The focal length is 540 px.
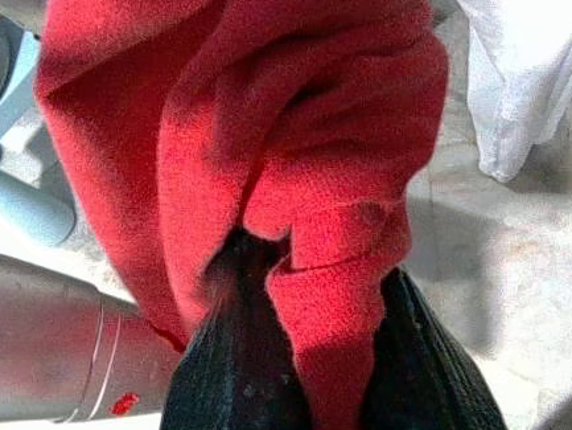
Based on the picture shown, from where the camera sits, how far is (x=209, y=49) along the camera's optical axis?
6.8 centimetres

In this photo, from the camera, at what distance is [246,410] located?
0.056 m

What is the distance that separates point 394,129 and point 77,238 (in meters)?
1.064

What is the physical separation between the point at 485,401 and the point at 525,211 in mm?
738

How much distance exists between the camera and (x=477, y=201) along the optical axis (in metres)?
0.751

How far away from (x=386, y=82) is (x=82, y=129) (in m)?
0.052

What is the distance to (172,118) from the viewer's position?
7.7 cm

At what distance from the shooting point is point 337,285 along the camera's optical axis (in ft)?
0.201

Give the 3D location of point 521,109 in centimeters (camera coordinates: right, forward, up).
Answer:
(27.7, 63.7, 12.5)

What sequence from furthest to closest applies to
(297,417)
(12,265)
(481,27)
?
1. (481,27)
2. (12,265)
3. (297,417)

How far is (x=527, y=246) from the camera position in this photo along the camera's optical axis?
0.724m

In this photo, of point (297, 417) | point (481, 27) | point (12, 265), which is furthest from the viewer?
point (481, 27)

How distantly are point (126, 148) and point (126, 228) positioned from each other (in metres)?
0.020

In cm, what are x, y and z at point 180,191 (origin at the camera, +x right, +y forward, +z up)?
(-1.6, 8.2, 0.4)

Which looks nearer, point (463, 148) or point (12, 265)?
point (12, 265)

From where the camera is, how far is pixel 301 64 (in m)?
0.066

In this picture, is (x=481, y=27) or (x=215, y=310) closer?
(x=215, y=310)

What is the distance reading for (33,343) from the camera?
26.8 centimetres

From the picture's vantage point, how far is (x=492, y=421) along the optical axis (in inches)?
2.45

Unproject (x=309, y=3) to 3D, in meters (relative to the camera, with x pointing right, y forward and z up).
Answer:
(0.003, 0.063, 0.025)

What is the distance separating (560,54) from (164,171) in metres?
0.534
